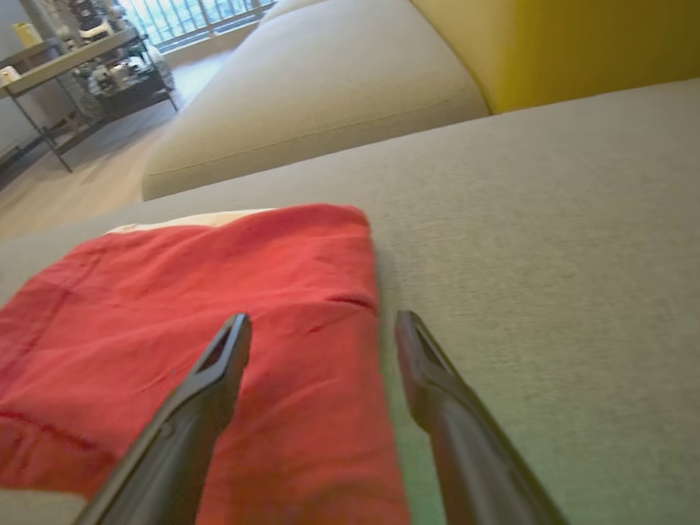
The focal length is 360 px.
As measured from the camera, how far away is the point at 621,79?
17.69 inches

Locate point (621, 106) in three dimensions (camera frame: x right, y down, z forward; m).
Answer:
(0.205, -0.118, 0.294)

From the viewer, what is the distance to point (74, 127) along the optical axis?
2505mm

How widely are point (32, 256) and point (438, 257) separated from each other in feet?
1.286

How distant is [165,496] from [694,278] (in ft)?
0.699

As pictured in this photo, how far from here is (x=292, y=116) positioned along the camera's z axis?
540mm

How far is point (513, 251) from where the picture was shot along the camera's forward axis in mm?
194

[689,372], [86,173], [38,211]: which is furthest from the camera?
[86,173]

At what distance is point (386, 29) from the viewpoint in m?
0.767

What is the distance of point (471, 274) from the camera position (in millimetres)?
188

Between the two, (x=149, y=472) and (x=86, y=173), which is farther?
(x=86, y=173)

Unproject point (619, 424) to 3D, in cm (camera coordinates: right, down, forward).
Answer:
(9.4, 5.7, 12.8)

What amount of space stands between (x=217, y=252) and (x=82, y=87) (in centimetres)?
320.5

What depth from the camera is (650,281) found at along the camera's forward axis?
0.548ft

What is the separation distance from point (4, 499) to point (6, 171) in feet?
10.198

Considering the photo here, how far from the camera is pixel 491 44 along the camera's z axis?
1.769 feet

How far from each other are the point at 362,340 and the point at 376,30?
0.818 m

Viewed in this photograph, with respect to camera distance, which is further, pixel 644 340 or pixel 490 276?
pixel 490 276

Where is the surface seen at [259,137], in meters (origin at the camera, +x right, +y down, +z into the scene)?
(-0.135, -0.184, 0.538)

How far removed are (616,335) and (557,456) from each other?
0.059 m

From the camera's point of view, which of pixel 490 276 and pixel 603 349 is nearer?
pixel 603 349

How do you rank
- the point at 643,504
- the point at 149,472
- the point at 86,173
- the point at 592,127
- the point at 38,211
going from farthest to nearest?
the point at 86,173, the point at 38,211, the point at 592,127, the point at 643,504, the point at 149,472

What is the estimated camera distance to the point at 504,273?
18.5cm
